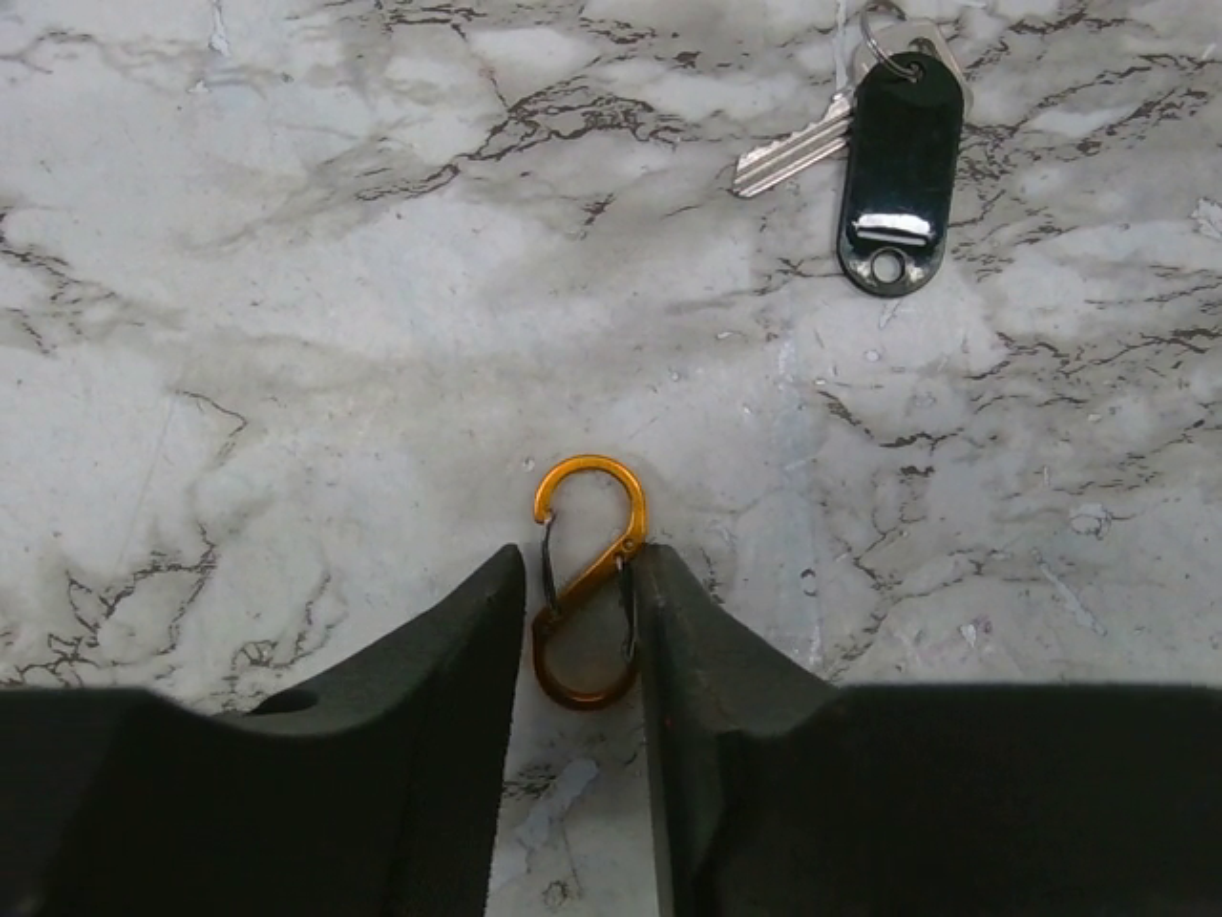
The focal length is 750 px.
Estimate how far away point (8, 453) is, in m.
0.149
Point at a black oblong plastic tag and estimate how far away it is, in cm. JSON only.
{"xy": [905, 119], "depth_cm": 15.1}
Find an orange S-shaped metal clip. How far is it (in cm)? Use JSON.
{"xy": [554, 616], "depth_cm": 15.2}
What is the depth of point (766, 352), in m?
0.153
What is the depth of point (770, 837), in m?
0.046
